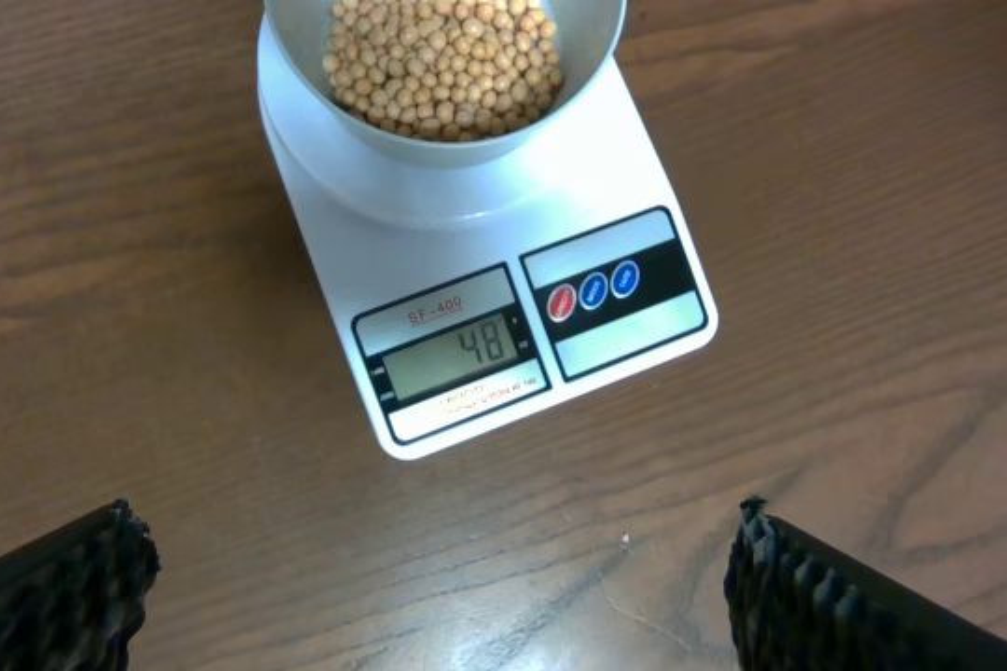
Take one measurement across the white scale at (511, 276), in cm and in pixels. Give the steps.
Actual size ~ 15.2 cm
Edge pixels: (310, 252), (645, 130)
Size in the image = sqrt((645 - 310)**2 + (252 - 130)**2) = 357 px
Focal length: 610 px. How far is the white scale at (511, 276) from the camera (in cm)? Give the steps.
Distance from the camera = focal length * actual size / size in the image = 610 * 15.2 / 357 = 26.0 cm
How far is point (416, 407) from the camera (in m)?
0.245
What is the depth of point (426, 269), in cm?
24.9
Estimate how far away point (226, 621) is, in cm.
24.3
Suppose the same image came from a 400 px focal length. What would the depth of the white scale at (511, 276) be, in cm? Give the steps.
Distance from the camera = focal length * actual size / size in the image = 400 * 15.2 / 357 = 17.0 cm
